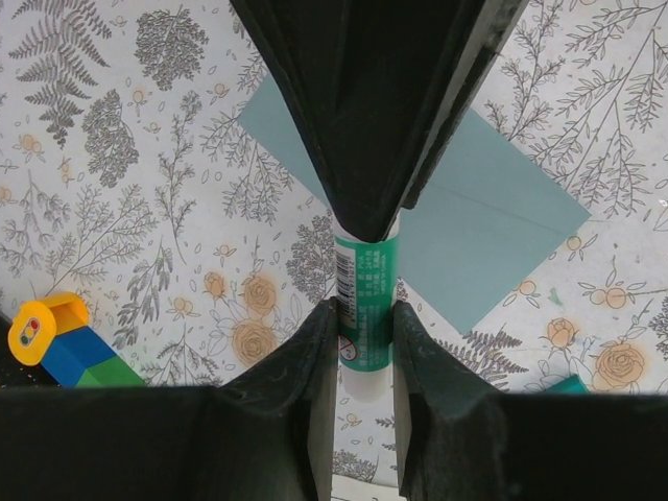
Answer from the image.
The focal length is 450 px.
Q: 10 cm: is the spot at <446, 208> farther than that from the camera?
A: Yes.
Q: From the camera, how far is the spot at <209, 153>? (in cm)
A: 34.2 cm.
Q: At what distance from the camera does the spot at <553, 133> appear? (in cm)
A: 25.7 cm.
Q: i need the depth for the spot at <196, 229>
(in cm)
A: 35.6 cm.
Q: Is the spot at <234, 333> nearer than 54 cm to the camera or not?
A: Yes.
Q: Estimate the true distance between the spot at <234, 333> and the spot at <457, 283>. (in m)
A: 0.178 m.
